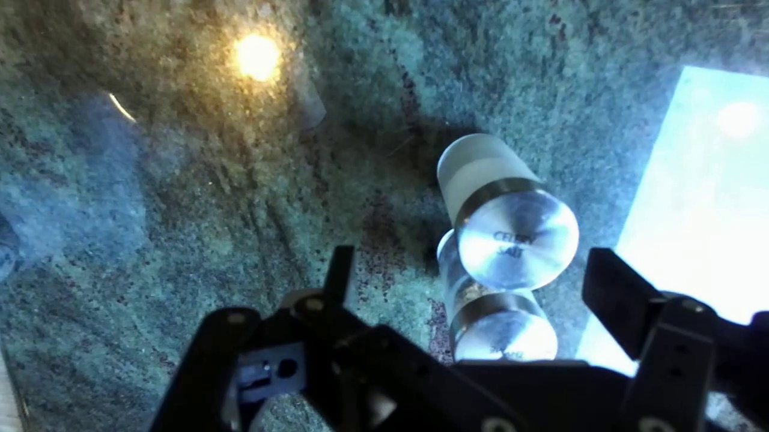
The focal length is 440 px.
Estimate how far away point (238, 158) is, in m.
0.251
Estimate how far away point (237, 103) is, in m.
0.238
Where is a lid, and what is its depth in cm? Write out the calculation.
Position in the image: (516, 225)
Opposite edges: (456, 236), (578, 230)
Size in the image = sqrt((578 - 456)^2 + (236 - 230)^2) = 122 px
Physical size: about 4.6 cm
Distance = focal length * physical size / size in the image = 440 * 4.6 / 122 = 16.6 cm
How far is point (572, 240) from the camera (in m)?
0.168
